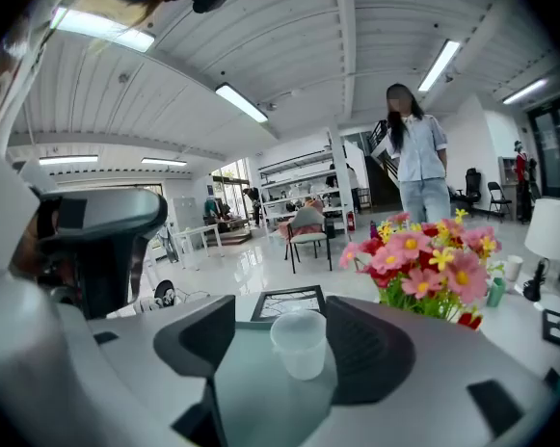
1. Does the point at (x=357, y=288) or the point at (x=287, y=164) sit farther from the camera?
The point at (x=287, y=164)
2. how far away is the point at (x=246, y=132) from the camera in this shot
About 331 cm
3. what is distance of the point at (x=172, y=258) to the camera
About 338 cm
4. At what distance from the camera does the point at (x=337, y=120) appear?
About 310 cm
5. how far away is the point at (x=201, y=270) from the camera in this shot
About 250 cm
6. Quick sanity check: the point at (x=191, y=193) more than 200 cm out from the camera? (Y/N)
Y
